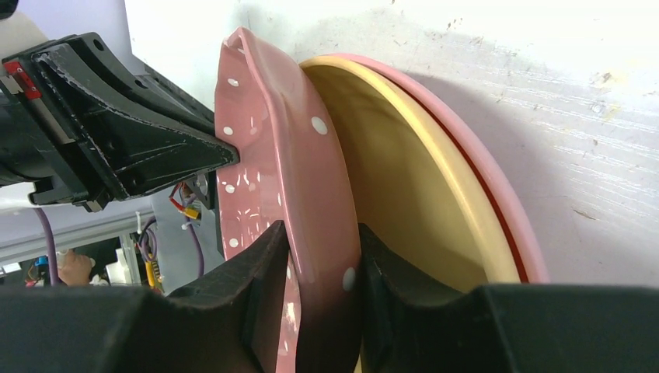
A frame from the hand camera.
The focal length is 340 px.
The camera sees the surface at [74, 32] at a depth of 54 centimetres.
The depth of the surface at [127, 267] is 130 centimetres.
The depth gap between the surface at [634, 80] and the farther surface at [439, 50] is 4 centimetres.
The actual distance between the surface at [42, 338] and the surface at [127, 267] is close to 150 centimetres.
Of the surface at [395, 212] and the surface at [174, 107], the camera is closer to the surface at [395, 212].
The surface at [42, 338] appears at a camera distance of 3 centimetres.
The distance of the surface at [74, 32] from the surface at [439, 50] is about 63 centimetres.
